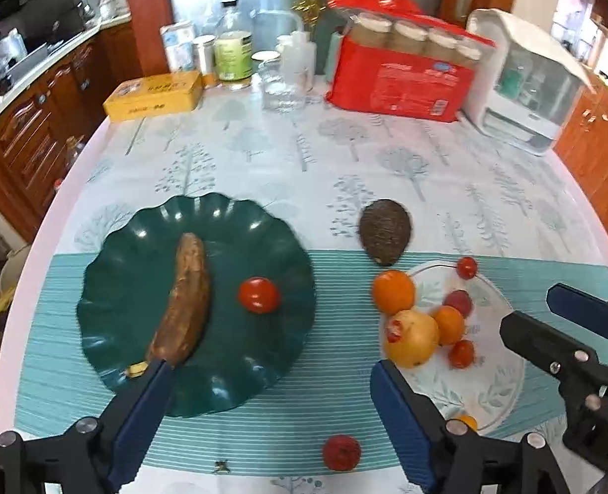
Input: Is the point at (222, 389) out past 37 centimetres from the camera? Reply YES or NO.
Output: NO
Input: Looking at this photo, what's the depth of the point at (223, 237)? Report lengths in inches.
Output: I'd estimate 13 inches.
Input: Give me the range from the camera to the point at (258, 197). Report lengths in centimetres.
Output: Maybe 38 centimetres.
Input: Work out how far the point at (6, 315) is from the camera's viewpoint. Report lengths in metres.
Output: About 0.77 metres.
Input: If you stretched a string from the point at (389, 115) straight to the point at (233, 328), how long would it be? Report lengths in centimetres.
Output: It comes to 49 centimetres.
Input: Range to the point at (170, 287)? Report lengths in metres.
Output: 0.29 metres, roughly.
